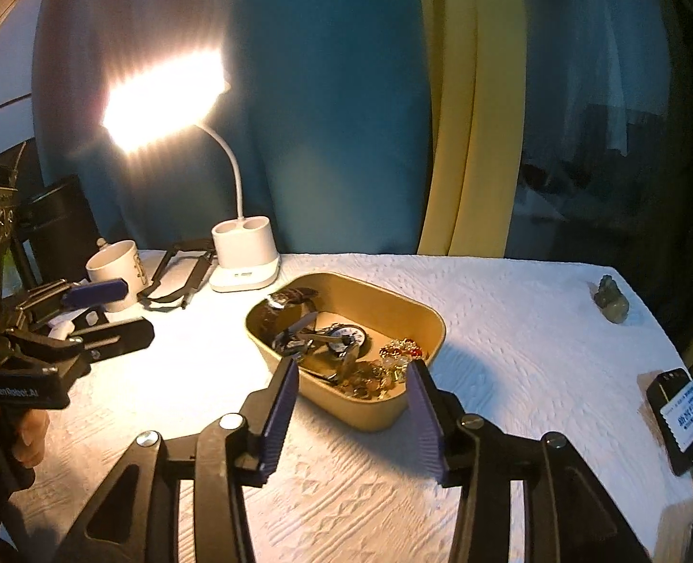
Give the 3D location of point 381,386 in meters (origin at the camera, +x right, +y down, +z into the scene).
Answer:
(0.030, 0.088, 0.234)

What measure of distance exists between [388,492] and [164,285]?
0.445m

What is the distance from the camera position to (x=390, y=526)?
14.3 centimetres

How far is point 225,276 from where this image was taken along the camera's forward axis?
0.410 meters

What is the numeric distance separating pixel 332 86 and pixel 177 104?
0.202 meters

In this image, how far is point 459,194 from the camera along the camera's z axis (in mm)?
363

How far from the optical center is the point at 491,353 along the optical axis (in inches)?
10.48

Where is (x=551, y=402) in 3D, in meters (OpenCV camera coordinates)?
(0.187, 0.109, 0.201)

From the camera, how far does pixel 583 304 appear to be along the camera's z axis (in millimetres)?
302

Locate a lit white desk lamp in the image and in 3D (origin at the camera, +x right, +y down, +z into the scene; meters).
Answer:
(246, 259), at (-0.151, -0.033, 0.422)

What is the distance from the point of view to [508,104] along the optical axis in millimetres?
262

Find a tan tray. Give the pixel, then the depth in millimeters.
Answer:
[374, 413], 186 millimeters

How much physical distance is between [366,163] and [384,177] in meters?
0.033

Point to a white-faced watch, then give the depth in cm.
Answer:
[346,338], 24.6 cm

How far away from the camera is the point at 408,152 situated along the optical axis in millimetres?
377

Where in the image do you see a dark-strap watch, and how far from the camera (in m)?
(293, 297), 0.253 m

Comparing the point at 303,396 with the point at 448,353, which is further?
the point at 448,353

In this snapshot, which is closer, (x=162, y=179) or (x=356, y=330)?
(x=356, y=330)

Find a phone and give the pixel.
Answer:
[683, 420]

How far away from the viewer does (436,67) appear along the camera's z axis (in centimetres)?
29.3

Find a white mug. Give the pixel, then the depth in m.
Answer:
[116,265], 0.337 m

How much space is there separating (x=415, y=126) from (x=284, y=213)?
236 mm
